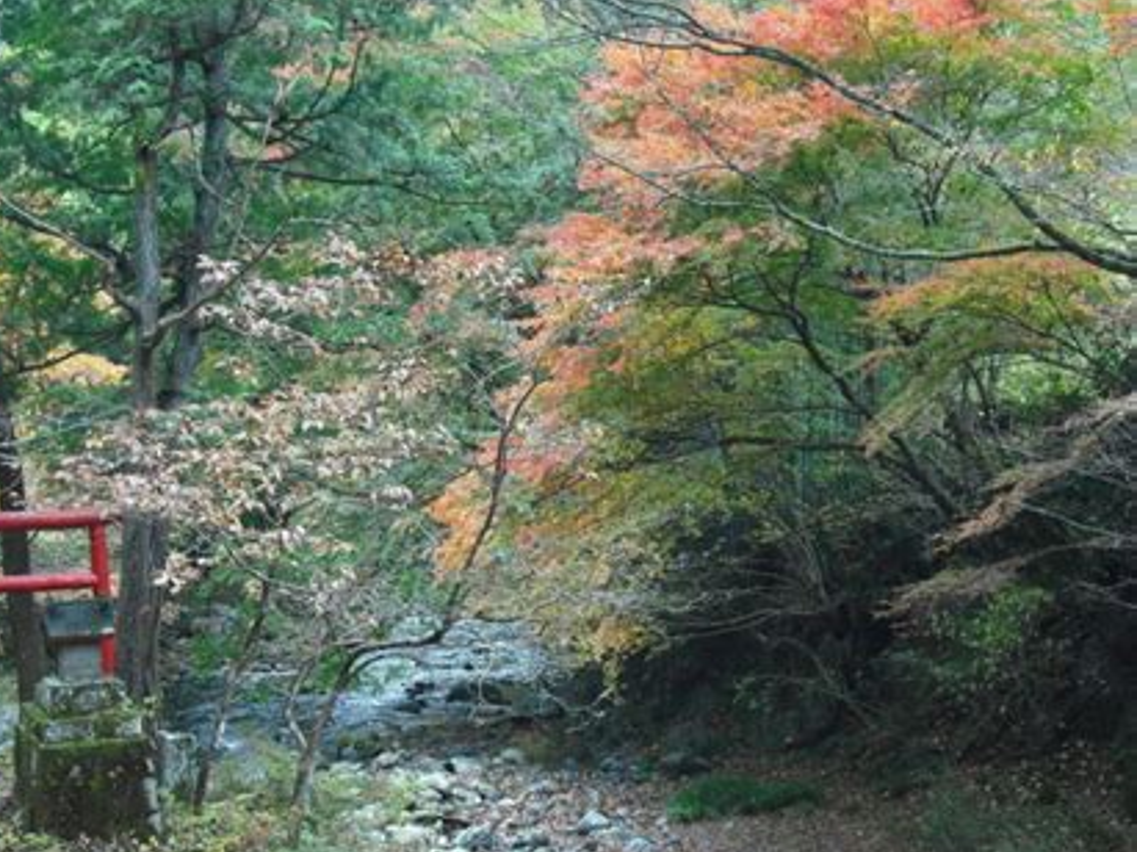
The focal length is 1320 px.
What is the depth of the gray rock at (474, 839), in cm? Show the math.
Edge pixels: (455, 843), (494, 834)
True span: about 33.3 cm
Apparent span = sqrt((494 - 455)^2 + (843 - 834)^2) = 40 px
Distance from the camera = focal length * true span / apparent span = 1320 * 33.3 / 40 = 1098.9 cm
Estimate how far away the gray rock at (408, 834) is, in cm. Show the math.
Edge pixels: (386, 833), (431, 832)
True span: about 37.8 cm
Apparent span = sqrt((431 - 386)^2 + (833 - 832)^2) = 45 px
Distance from the camera = focal length * true span / apparent span = 1320 * 37.8 / 45 = 1108.8 cm
